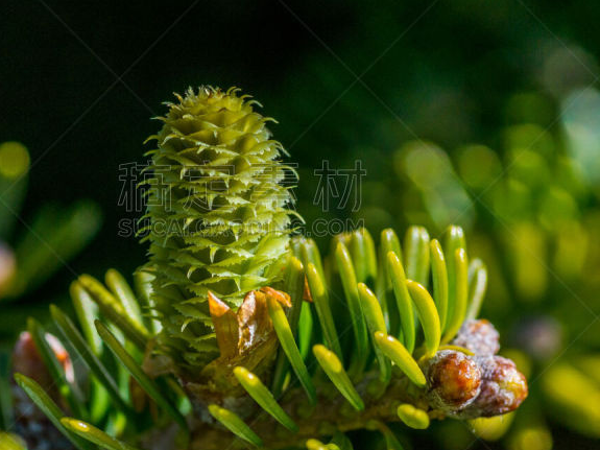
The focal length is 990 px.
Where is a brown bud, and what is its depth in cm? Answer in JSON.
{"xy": [29, 411], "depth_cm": 12.9}
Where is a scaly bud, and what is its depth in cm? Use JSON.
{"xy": [498, 387], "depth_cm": 10.9}
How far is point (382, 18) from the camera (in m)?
0.17
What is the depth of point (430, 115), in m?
0.17
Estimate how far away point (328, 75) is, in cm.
17.2
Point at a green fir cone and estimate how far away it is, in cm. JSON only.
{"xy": [213, 214], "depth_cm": 11.2}
